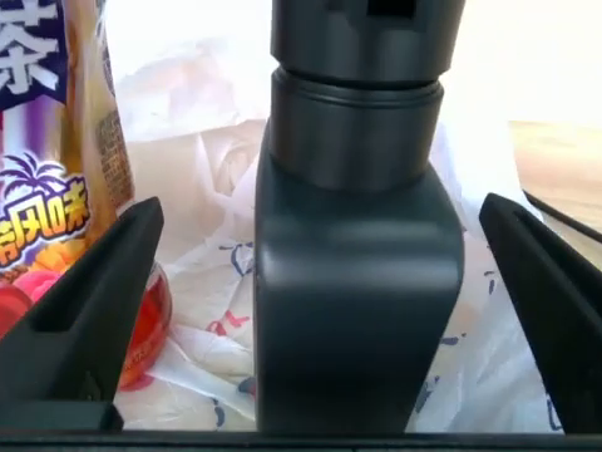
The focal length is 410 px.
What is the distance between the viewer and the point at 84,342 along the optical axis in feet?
0.247

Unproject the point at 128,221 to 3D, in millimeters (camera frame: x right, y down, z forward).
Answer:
(-46, -1, 109)

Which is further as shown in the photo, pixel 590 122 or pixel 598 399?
pixel 590 122

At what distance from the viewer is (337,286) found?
85 mm

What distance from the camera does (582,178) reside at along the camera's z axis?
0.334 meters

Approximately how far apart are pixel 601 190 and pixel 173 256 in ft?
1.049

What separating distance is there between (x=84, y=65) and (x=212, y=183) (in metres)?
0.155

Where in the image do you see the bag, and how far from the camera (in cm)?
(208,163), 26.3 cm

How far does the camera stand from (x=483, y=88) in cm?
40.2

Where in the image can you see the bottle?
[31,188]

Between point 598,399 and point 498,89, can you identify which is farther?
point 498,89

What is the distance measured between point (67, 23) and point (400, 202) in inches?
3.50

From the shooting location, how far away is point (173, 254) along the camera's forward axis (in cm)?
22.1

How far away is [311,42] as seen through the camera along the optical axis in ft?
0.250

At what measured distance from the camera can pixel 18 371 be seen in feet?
0.213

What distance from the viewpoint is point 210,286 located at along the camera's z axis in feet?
0.690

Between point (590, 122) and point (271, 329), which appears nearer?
point (271, 329)

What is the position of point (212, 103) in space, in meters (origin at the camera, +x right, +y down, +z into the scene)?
(-0.051, -0.070, 0.236)

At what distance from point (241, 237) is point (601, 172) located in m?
0.307
